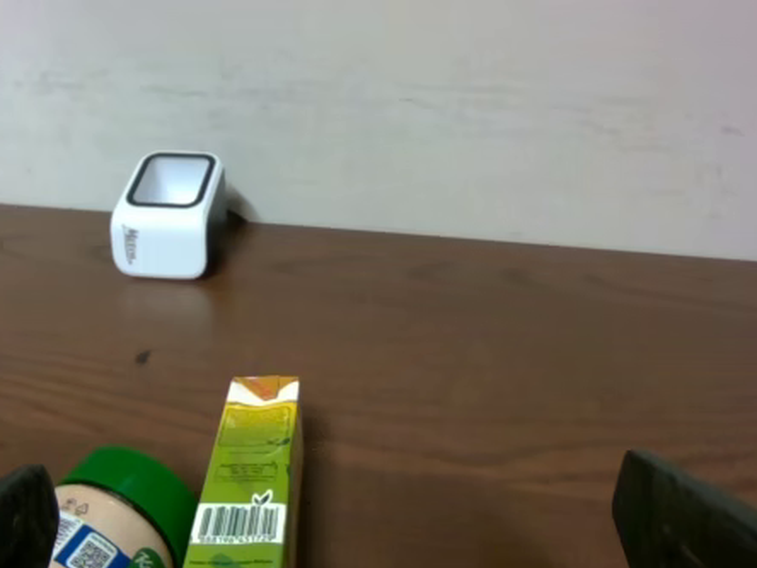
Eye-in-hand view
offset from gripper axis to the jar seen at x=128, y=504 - 8.0 cm left, 9.3 cm down.
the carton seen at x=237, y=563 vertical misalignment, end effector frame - 10.3 cm down.
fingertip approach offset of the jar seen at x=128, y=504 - 9.6 cm.
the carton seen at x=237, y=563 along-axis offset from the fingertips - 7.6 cm.
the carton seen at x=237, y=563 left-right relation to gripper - Left.
